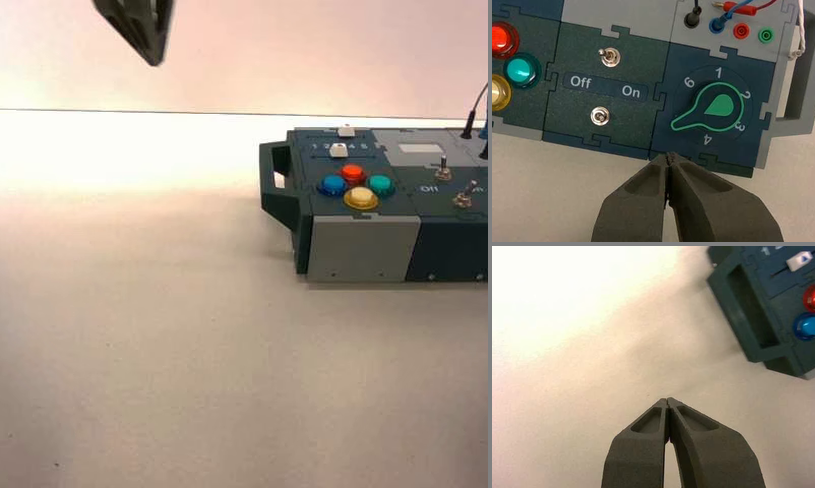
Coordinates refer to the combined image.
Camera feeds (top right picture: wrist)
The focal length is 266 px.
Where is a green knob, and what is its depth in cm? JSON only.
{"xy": [707, 110], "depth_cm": 22.8}
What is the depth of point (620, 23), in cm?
23.1
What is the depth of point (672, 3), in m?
0.230
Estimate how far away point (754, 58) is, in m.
0.232
